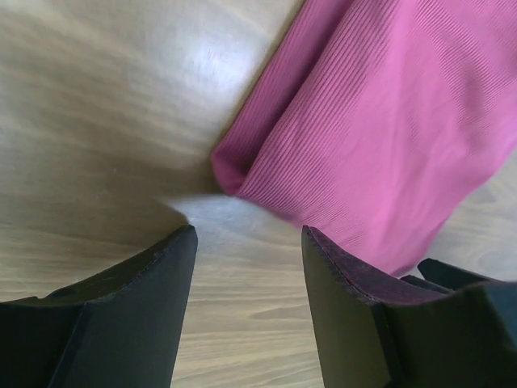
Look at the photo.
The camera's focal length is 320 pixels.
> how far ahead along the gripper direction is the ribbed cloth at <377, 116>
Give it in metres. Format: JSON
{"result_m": 0.052}
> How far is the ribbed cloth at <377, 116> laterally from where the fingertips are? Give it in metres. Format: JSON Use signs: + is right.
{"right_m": 0.066}
